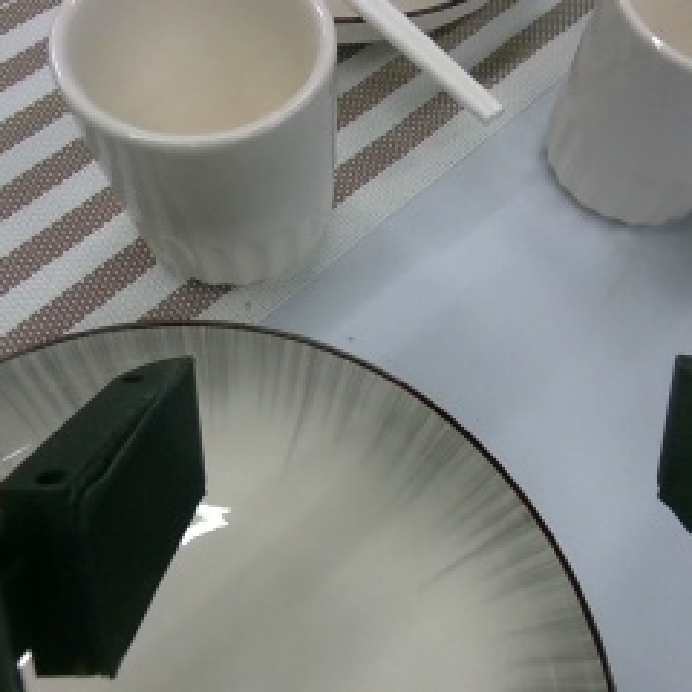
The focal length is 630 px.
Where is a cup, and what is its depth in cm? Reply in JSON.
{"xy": [194, 79], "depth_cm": 17.3}
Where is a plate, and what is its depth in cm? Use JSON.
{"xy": [367, 575], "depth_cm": 15.4}
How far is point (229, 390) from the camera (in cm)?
15.4
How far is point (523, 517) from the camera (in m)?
0.136
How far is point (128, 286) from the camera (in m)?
0.191
